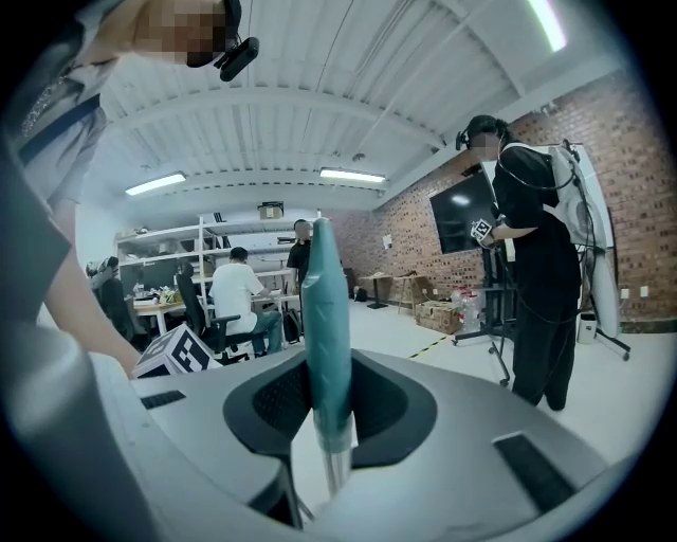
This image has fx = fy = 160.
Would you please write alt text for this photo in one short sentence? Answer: A gripper holds a teal, tapered object in a busy workspace with several people.
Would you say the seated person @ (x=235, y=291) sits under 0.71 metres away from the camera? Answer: no
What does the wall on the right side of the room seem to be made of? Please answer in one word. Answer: Brick
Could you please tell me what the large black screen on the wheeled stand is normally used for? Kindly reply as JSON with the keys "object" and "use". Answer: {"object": "screen on a wheeled stand", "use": "displaying images, videos or presentations"}
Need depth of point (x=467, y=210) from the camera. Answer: 1.28 metres
